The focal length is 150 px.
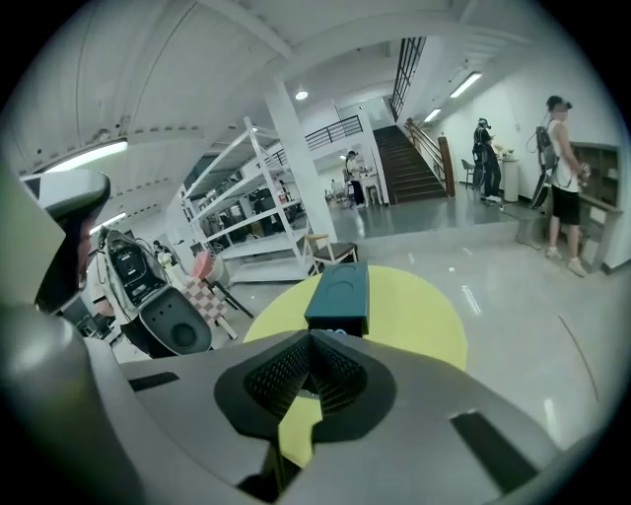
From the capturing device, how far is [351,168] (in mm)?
3366

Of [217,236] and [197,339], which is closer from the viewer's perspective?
[197,339]

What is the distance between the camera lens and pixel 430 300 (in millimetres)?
318

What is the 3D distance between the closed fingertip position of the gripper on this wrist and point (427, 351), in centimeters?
29.6

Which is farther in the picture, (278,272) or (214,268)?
(278,272)

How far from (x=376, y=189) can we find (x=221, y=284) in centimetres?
371.3

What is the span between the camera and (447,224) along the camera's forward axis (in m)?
1.41

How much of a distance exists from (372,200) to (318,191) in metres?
2.43

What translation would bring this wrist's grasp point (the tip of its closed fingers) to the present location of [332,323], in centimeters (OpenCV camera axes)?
(5.0, 10.2, 21.0)

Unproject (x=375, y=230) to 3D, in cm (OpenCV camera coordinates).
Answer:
(85.5, -33.5, 196.1)

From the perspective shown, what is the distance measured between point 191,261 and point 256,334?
5.07 m

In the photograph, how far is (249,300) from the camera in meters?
1.92

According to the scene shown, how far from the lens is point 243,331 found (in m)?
1.42

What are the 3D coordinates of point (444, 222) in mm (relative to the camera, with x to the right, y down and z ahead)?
(1627, -399, 1477)

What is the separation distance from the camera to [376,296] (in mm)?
406

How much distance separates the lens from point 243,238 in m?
4.08

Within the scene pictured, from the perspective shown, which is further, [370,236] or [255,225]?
[255,225]

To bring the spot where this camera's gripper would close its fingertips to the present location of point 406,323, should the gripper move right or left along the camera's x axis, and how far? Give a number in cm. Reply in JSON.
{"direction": "right", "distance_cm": 22.6}

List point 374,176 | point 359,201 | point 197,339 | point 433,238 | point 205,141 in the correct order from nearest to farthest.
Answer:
point 197,339 → point 433,238 → point 205,141 → point 374,176 → point 359,201

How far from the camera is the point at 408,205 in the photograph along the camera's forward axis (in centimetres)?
250.0

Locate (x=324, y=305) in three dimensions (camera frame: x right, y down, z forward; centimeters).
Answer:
(2.7, 12.2, 34.5)

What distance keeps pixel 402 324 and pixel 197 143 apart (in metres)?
3.32

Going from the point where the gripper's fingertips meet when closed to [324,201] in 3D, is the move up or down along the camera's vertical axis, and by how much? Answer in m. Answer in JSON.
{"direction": "up", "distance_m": 0.697}

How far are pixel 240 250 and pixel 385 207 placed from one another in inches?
113.75

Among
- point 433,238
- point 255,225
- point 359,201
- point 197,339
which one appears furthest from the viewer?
point 255,225

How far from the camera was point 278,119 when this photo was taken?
1345 millimetres

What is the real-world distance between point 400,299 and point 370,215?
2618 millimetres
